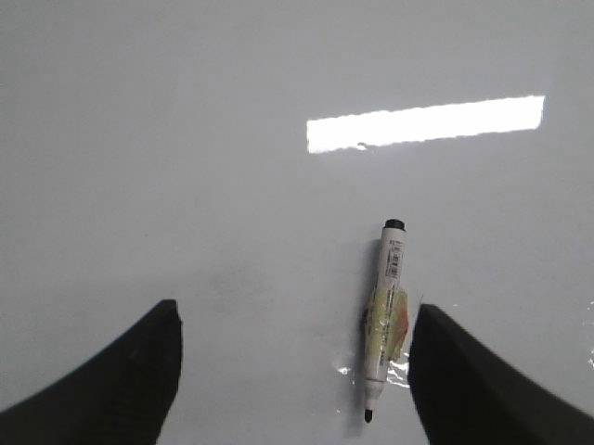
What's the z-distance of the surface at <212, 421> from the camera?
Answer: Roughly 302 mm from the viewpoint.
Looking at this photo, is the surface at <493, 381> or the surface at <225, 264> farther from where the picture was taken?
Answer: The more distant is the surface at <225, 264>.
Tell me whether the surface at <522, 342> is closer to the camera than the surface at <438, 384>.
Answer: No
Q: distance between the surface at <574, 205> and the surface at <148, 87>?
Answer: The distance is about 336 mm.
Depth to the surface at <574, 205>, please.
Answer: The depth is 344 mm.
distance from camera to the surface at <148, 87>?
Answer: The camera is 360 mm from the surface at <148, 87>.
Q: distance between the surface at <212, 421> and the surface at <522, 342>?
Answer: Close to 217 mm.
